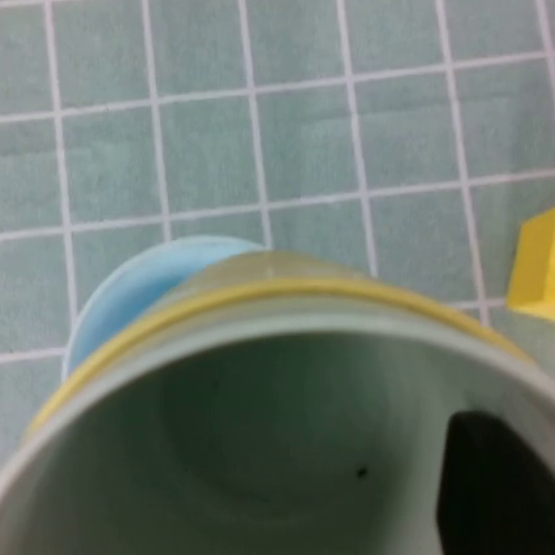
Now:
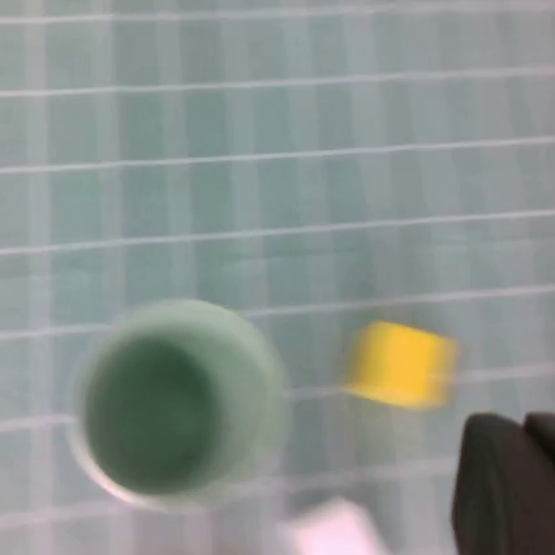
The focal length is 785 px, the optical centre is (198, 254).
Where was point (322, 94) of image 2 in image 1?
out of view
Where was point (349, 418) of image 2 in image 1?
[520, 344]
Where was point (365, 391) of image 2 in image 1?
[546, 309]
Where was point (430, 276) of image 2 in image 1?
out of view
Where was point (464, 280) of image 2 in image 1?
out of view
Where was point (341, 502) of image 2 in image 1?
hidden
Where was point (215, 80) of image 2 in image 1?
out of view
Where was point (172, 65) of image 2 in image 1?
out of view
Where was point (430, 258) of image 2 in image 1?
out of view
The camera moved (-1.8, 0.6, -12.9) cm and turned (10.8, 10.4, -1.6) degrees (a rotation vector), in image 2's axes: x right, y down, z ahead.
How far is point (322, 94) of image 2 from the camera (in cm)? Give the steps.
In image 1: out of view, so can't triangulate
Depth: about 50.4 cm
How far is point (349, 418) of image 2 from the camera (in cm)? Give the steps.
In image 1: (520, 344)
Lens distortion: small
Without the rotation = (520, 344) rotated by (-10.8, -10.4, 1.6) degrees = (368, 497)
Parallax in y = 497 - 418 = 79 px
Pixels from centre = 497 - 254 = 243 px
Depth = (focal length * move down - pixels from centre * move ahead) / parallax = (785 * 0.6 - 243 * (-12.9)) / 79 = (471 - (-3134.7)) / 79 = 3605.7 / 79 = 45.6 cm
